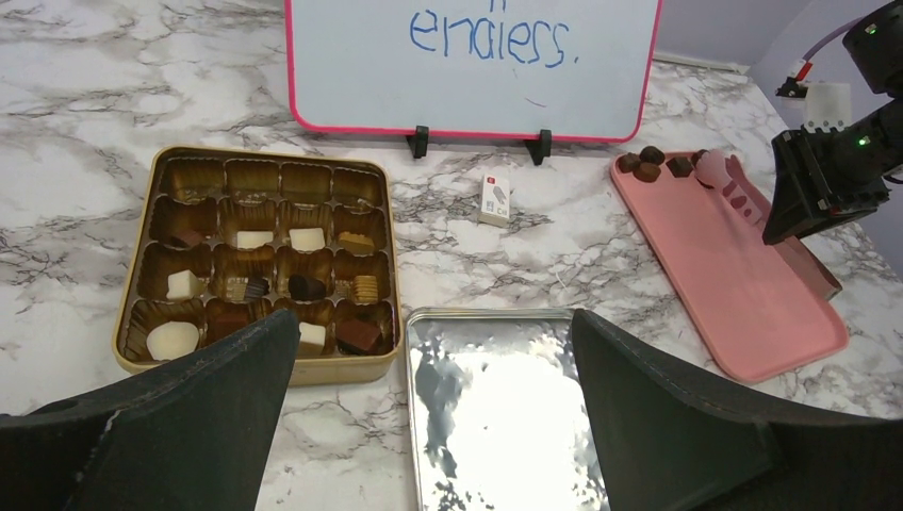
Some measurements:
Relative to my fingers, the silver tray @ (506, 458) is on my right.
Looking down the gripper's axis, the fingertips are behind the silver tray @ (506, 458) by 34 mm.
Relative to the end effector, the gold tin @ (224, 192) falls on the left.
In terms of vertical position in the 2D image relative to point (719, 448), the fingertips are further up.
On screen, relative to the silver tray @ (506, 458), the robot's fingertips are higher.
